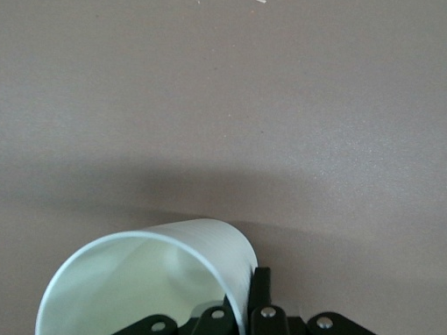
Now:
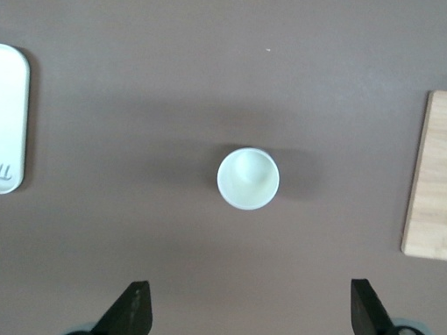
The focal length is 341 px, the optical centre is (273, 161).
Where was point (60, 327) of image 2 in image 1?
out of view
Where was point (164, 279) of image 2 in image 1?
out of view
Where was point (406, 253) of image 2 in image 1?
out of view
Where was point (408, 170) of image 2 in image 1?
out of view
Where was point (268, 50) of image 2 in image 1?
out of view
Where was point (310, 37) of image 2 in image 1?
out of view
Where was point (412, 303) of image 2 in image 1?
out of view
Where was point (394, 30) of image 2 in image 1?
out of view
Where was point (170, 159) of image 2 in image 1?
[5, 236]
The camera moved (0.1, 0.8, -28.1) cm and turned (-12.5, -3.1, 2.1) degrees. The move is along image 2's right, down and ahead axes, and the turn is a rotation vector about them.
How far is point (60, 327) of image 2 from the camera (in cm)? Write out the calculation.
Match in image 1: out of view, so can't triangulate
Estimated depth ≈ 55.9 cm
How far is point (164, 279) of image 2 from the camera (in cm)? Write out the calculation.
Match in image 1: out of view, so can't triangulate
Estimated depth ≈ 53.2 cm
